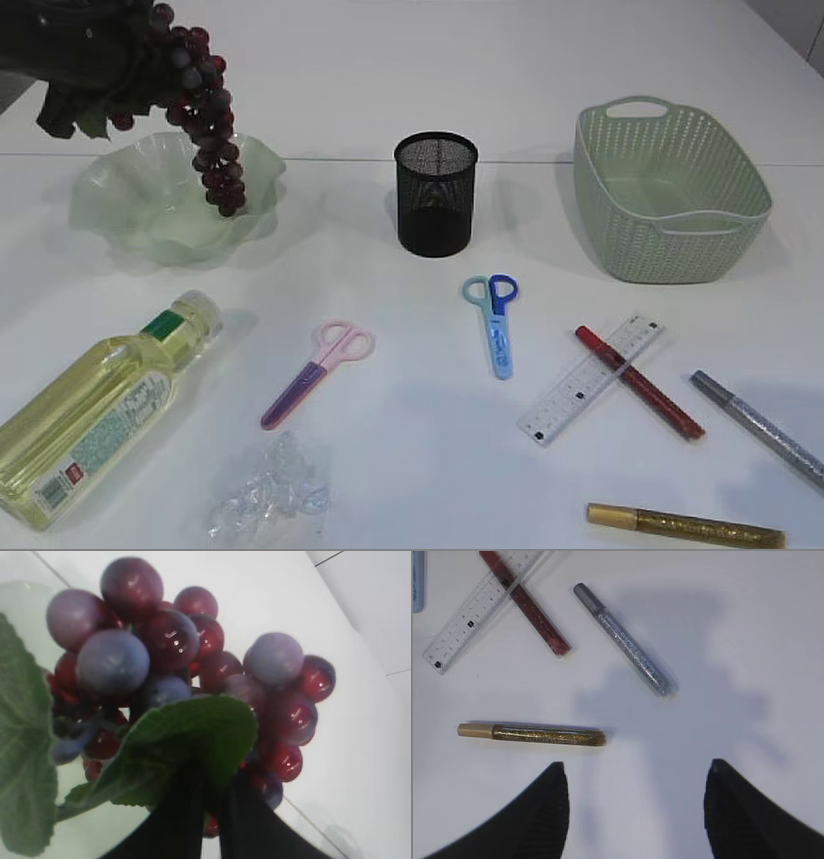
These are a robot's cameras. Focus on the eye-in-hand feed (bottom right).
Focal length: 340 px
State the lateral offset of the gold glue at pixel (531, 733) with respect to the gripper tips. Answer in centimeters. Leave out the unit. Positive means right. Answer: -8.6
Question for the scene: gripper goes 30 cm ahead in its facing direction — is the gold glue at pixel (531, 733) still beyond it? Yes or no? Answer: no
